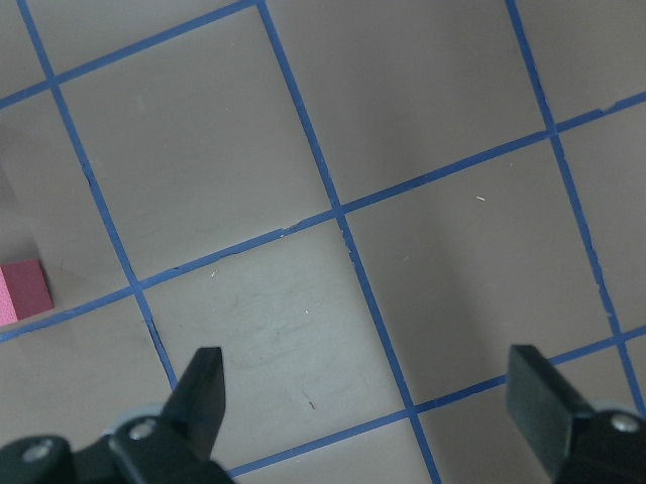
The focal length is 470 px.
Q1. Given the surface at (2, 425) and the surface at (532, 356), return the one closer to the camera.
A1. surface at (532, 356)

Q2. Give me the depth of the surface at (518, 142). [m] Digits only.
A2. 0.498

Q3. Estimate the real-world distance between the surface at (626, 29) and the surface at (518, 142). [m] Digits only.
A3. 0.168

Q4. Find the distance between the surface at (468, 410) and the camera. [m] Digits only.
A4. 0.502

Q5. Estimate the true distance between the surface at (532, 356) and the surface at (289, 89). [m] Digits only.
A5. 0.435

